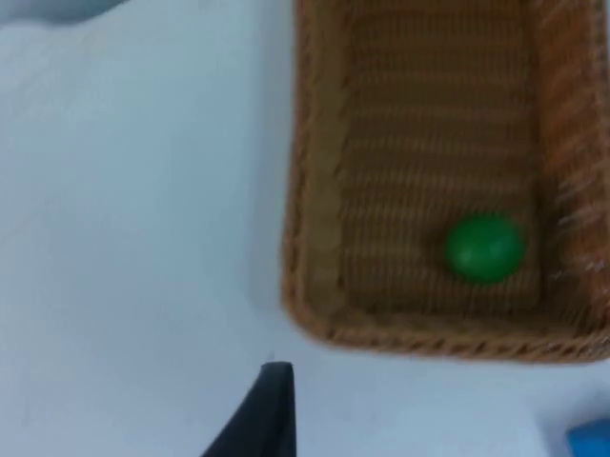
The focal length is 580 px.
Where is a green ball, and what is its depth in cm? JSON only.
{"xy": [483, 245], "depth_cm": 33.4}
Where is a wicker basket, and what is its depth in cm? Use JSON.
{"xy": [445, 109], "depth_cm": 39.1}
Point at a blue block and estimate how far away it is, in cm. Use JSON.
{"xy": [589, 438], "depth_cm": 34.6}
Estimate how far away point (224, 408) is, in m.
0.361
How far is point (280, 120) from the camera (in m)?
0.409
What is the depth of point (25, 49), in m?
0.422
